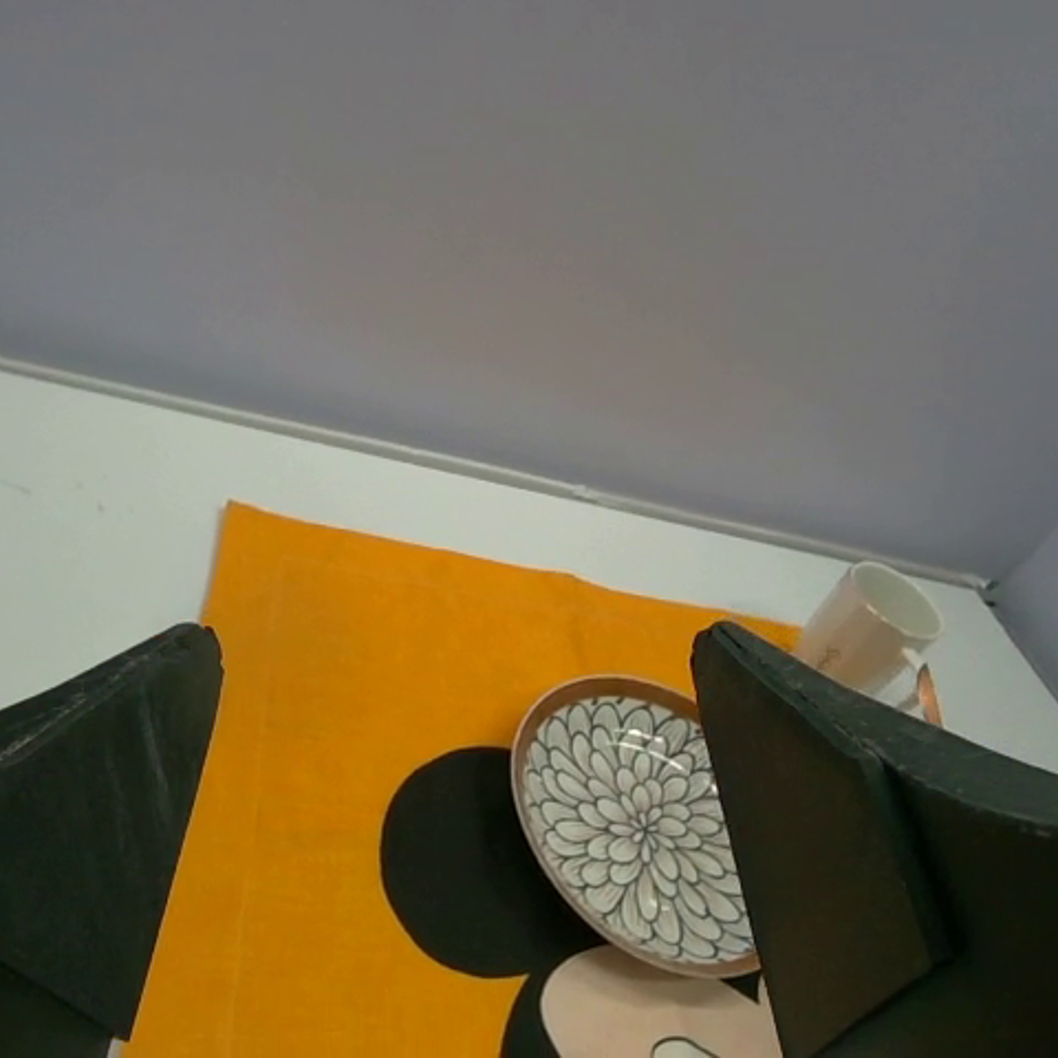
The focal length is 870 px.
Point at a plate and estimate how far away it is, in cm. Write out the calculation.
Pixel: (609, 761)
Opposite edges: (586, 677), (659, 965)
Span in the image = sqrt((659 - 586)**2 + (965 - 677)**2) = 297 px
Actual span ~ 18.9 cm
Distance from the camera = focal length * actual span / span in the image = 870 * 18.9 / 297 = 55.4 cm
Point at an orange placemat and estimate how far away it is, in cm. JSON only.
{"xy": [380, 655], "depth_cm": 59.2}
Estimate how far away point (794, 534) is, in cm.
93.2
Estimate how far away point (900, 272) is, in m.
0.739
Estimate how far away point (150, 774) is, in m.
0.120
